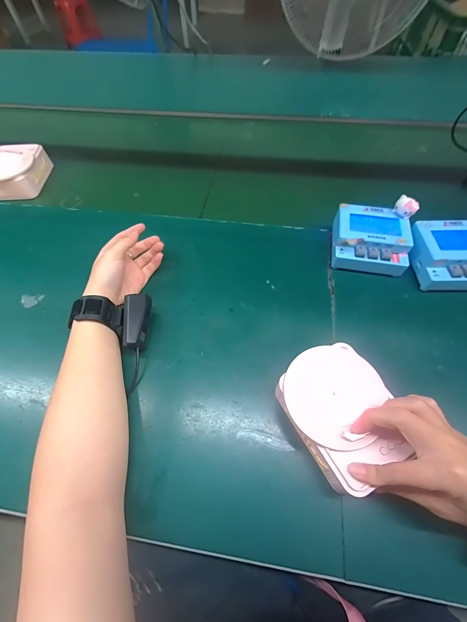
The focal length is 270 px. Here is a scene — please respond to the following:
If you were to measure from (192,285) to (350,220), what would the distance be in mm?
260

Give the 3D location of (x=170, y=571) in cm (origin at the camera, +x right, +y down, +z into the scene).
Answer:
(-7.4, 31.0, 31.8)

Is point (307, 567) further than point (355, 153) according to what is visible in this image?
No

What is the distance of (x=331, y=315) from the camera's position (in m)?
0.375

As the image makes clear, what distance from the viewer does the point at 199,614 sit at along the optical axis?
30.7 cm

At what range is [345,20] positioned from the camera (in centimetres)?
82.2

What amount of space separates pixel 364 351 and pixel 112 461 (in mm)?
691

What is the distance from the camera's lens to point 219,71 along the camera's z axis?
2.943ft

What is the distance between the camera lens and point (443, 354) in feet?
2.126

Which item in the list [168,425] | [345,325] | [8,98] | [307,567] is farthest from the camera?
[8,98]

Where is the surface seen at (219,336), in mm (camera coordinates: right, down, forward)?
(-19, 35, 359)

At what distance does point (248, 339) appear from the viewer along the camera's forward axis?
357mm

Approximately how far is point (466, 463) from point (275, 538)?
17.7 cm

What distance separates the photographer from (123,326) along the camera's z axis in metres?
0.334

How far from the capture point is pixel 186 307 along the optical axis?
0.386m

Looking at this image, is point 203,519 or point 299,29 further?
point 299,29

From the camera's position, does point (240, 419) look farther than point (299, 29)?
No

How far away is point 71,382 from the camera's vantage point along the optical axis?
0.271 meters

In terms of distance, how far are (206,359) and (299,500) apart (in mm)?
181

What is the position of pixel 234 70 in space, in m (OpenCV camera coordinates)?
(0.002, -0.782, 0.870)

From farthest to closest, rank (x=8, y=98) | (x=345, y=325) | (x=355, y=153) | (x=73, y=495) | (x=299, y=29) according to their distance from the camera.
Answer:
(x=8, y=98) → (x=299, y=29) → (x=355, y=153) → (x=345, y=325) → (x=73, y=495)

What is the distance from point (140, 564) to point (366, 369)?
350mm

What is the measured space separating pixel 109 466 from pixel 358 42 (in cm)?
125.0
